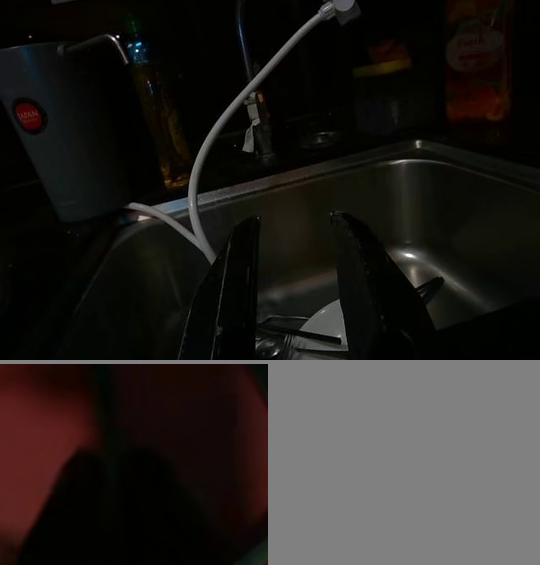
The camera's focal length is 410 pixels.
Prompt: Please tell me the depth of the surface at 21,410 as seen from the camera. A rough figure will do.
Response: 12 cm

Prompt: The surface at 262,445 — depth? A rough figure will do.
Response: 13 cm

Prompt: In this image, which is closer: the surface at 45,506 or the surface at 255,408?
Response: The surface at 45,506

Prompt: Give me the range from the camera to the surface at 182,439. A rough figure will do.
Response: 13 cm

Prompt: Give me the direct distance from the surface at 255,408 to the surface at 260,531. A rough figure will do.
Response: 4 cm

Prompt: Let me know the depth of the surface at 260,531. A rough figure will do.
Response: 12 cm

